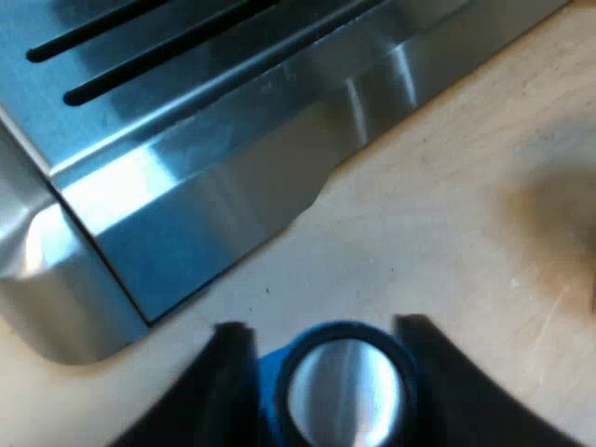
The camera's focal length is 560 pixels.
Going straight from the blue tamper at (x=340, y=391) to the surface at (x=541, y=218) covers 5 in.
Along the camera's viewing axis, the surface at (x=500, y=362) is 6 in out.
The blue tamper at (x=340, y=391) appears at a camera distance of 3 in.
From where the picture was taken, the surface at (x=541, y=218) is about 7 in away.
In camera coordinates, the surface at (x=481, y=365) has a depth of 6 in.
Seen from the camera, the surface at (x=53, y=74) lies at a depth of 5 in.
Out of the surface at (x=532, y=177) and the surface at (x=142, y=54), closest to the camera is the surface at (x=142, y=54).
